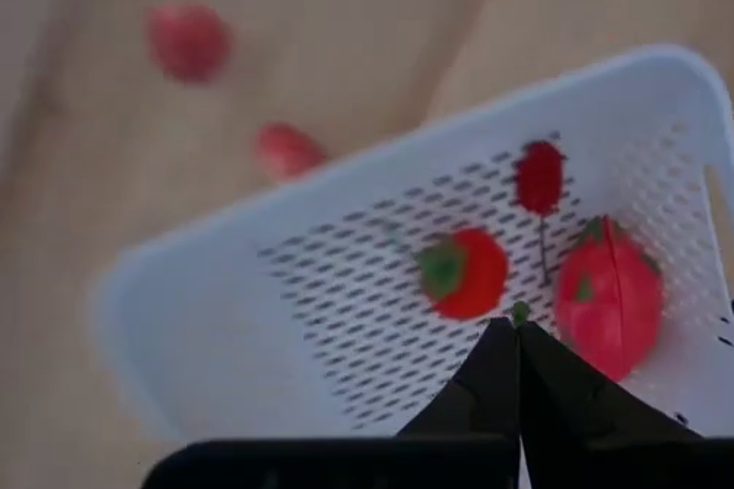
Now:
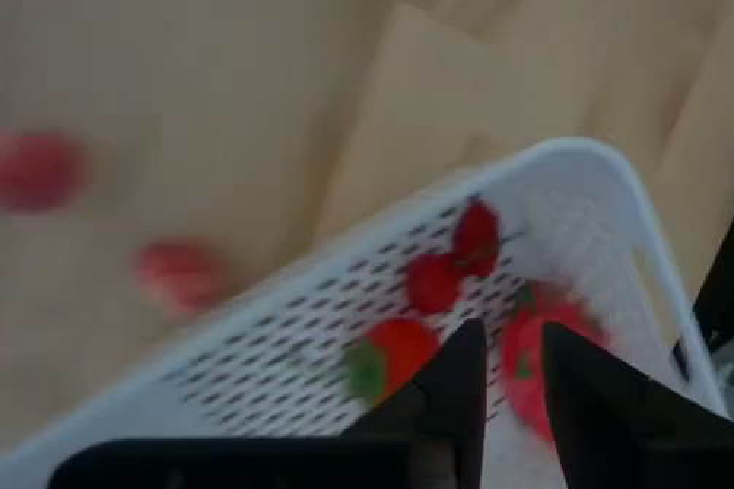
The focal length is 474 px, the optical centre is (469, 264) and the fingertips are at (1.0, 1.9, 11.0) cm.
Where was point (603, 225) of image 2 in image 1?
[681, 155]
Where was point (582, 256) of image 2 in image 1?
[655, 191]
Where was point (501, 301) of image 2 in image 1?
[574, 223]
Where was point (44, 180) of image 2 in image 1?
[197, 48]
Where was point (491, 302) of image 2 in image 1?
[566, 221]
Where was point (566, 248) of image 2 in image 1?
[640, 184]
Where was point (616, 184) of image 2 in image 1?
[705, 103]
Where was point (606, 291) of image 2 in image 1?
[671, 229]
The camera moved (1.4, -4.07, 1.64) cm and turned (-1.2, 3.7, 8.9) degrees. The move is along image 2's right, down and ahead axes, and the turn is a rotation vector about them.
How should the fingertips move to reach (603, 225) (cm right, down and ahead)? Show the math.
In image 1: (681, 155)
Lens distortion: small
Corrected for the turn = (681, 155) rotated by (1.2, -3.7, -8.9) degrees = (627, 119)
Shift in y = 119 - 225 = -106 px
Pixels from centre = 119 - 264 = -145 px
Depth = (focal length * move down - pixels from centre * move ahead) / shift = (474 * (-4.07) - (-145) * 1.64) / (-106) = (-1929.18 - (-237.8)) / (-106) = -1691.38 / (-106) = 16.0 cm
Right of the camera = (x - centre x) * depth / focal length = (603 - 469) * 16.0 / 474 = 4.5 cm
Down from the camera = (y - centre y) * depth / focal length = (225 - 264) * 16.0 / 474 = -1.3 cm
Offset = (right, down, depth) - fingertips = (4.5, -1.3, 16.0) - (1.0, 1.9, 11.0) = (3.5, -3.2, 5.0) cm
Would closing now pinch that exact spot? no
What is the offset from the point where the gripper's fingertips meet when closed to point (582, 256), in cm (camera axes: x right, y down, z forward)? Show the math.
In image 1: (655, 191)
Lens distortion: small
Corrected for the turn = (655, 191) rotated by (1.2, -3.7, -8.9) degrees = (607, 157)
Shift in y = 157 - 256 = -99 px
Pixels from centre = 157 - 264 = -107 px
Depth = (focal length * move down - pixels from centre * move ahead) / shift = (474 * (-4.07) - (-107) * 1.64) / (-99) = (-1929.18 - (-175.48)) / (-99) = -1753.7 / (-99) = 17.7 cm
Right of the camera = (x - centre x) * depth / focal length = (582 - 469) * 17.7 / 474 = 4.2 cm
Down from the camera = (y - centre y) * depth / focal length = (256 - 264) * 17.7 / 474 = -0.3 cm
Offset = (right, down, depth) - fingertips = (4.2, -0.3, 17.7) - (1.0, 1.9, 11.0) = (3.2, -2.2, 6.7) cm
Would closing now pinch that exact spot? no
